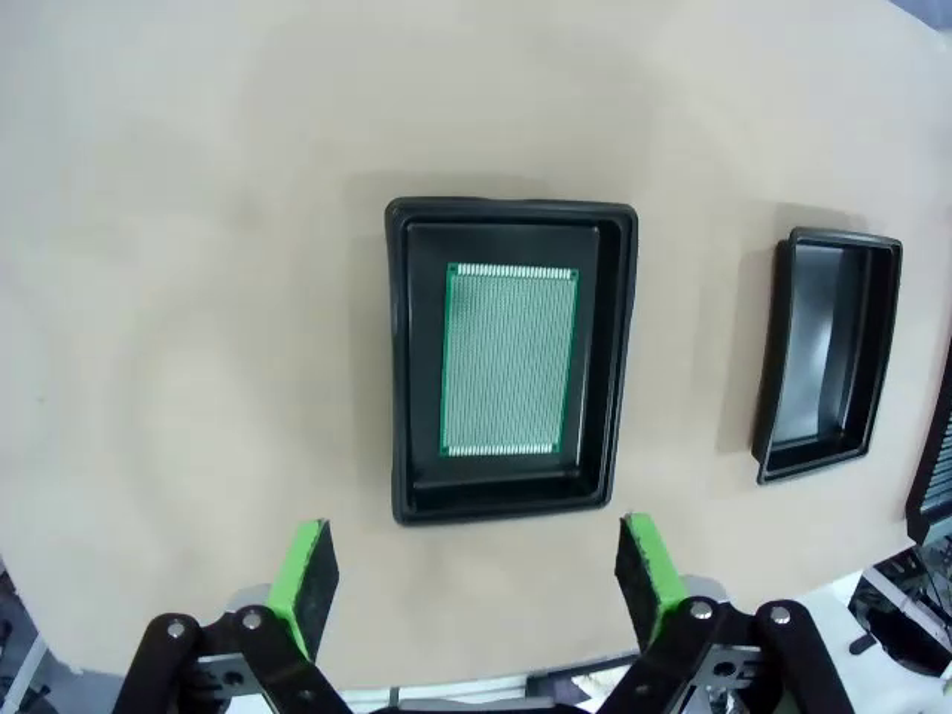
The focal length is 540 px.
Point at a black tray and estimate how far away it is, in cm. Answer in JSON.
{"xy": [435, 234], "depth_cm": 29.4}
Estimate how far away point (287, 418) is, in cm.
31.4
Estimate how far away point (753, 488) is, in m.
0.40
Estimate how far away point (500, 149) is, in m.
0.29
